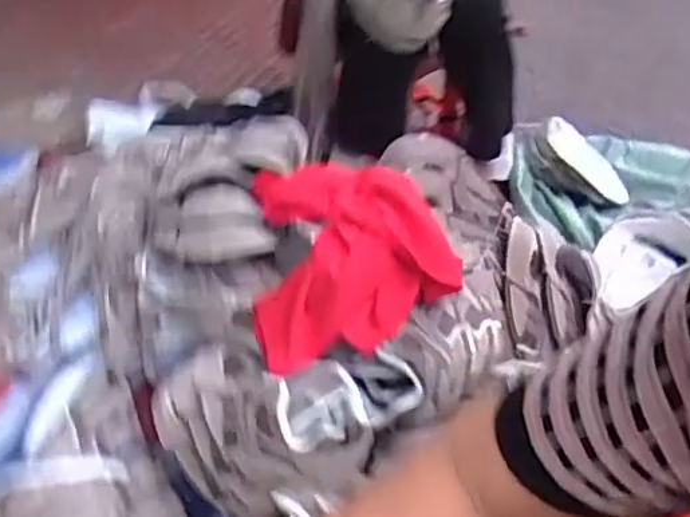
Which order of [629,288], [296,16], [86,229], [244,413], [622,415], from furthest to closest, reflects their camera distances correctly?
[296,16]
[629,288]
[86,229]
[244,413]
[622,415]

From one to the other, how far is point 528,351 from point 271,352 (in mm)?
395

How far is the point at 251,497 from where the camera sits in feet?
2.481

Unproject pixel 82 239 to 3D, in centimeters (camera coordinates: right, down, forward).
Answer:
(-33.5, -2.5, 96.6)

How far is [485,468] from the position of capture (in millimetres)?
371

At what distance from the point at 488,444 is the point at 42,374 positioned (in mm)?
818

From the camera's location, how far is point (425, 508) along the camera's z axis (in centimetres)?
37.4

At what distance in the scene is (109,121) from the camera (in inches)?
60.13

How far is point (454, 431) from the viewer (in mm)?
404

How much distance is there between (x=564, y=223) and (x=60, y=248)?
2.883ft

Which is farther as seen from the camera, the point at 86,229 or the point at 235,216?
the point at 86,229

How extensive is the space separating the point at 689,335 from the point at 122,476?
0.664 m

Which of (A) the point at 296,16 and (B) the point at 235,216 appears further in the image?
(A) the point at 296,16

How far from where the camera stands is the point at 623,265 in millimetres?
1184

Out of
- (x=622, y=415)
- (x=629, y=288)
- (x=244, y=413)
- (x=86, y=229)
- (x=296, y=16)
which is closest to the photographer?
(x=622, y=415)

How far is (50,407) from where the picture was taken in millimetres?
982

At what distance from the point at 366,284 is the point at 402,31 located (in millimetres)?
497

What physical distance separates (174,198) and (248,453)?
294 millimetres

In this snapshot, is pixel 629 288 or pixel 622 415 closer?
pixel 622 415

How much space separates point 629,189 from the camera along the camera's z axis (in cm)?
146.9

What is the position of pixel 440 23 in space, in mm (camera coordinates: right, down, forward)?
(142, -350, 1131)

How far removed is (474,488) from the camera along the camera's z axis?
0.368 m

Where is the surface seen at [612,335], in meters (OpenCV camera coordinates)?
(0.111, 0.032, 0.317)
